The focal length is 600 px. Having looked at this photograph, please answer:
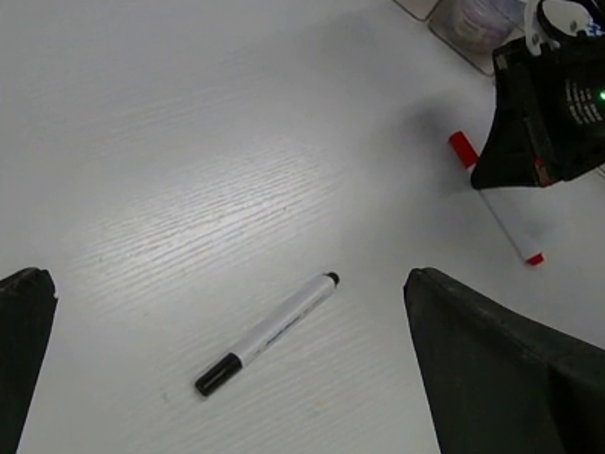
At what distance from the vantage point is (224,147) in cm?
43.9

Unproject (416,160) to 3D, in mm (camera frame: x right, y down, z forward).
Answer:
(91, -53, 488)

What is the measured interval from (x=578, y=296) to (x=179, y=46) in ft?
1.214

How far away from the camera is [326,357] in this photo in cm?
40.3

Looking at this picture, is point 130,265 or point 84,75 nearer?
point 130,265

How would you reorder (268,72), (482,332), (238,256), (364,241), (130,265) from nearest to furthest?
(482,332) → (130,265) → (238,256) → (364,241) → (268,72)

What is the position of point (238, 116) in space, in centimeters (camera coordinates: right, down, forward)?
(-4.9, -8.4, 45.2)

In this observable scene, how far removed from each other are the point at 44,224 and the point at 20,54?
0.136 metres

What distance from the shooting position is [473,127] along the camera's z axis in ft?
1.705

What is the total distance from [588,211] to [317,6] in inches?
11.41

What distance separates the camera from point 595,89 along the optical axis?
36.3 centimetres

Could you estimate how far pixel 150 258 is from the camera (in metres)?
0.390

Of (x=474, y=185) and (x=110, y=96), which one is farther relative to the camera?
(x=474, y=185)

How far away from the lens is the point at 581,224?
515 mm

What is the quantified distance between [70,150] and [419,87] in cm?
29.4

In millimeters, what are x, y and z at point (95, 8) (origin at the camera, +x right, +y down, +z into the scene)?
(-162, -171, 449)

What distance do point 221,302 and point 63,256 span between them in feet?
0.351

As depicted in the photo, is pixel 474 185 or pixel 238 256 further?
pixel 474 185

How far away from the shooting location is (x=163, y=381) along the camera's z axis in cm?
36.4

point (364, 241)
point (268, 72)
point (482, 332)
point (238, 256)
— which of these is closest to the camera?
point (482, 332)

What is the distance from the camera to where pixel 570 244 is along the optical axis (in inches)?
19.85

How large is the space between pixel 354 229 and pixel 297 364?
0.110 m

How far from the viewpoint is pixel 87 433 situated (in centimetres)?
34.0
